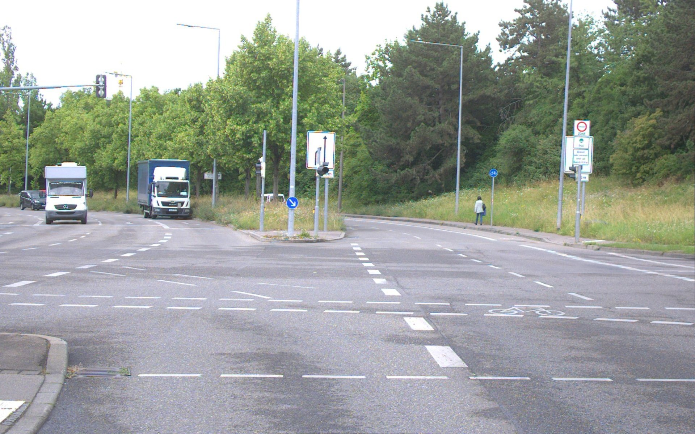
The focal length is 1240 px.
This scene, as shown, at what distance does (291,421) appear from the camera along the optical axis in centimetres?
833

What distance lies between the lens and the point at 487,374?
10.6 m

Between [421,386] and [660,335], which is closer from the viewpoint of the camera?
[421,386]

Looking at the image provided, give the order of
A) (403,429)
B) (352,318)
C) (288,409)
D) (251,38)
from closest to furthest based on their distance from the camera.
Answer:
(403,429), (288,409), (352,318), (251,38)

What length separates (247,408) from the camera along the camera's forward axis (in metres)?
8.85

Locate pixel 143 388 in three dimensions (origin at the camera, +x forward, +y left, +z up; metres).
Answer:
(9.83, 1.60, -1.38)

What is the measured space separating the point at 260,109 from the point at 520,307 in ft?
148

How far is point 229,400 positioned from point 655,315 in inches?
354

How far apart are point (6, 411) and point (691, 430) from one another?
457 centimetres

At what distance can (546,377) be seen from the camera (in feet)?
34.6

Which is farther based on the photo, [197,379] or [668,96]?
[668,96]

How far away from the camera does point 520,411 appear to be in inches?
351

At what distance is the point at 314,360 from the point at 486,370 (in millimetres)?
1660

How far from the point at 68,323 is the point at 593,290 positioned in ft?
34.9

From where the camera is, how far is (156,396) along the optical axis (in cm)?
932

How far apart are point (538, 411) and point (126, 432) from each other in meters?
2.94

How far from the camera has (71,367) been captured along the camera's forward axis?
10452 mm

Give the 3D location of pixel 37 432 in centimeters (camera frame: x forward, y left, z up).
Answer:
(767, 191, -135)

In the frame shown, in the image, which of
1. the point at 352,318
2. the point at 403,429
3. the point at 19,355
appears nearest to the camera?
the point at 403,429

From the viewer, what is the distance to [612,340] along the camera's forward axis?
1334 cm

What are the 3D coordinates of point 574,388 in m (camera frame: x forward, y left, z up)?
(9.88, -1.83, -1.40)

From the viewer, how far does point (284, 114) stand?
6086 centimetres

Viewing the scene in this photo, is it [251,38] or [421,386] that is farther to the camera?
[251,38]
